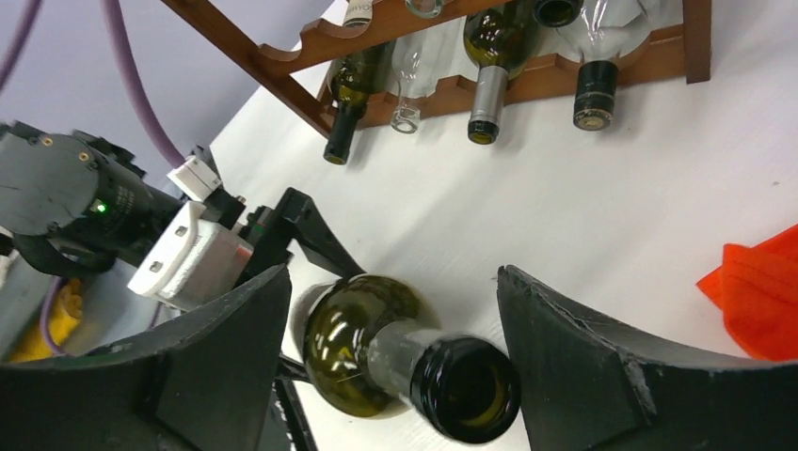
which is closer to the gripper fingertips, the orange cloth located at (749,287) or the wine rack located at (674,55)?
orange cloth
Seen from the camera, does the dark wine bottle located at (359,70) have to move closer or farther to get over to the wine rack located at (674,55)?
closer
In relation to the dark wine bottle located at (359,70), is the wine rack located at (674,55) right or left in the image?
right
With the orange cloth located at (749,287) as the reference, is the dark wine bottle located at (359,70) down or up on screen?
up
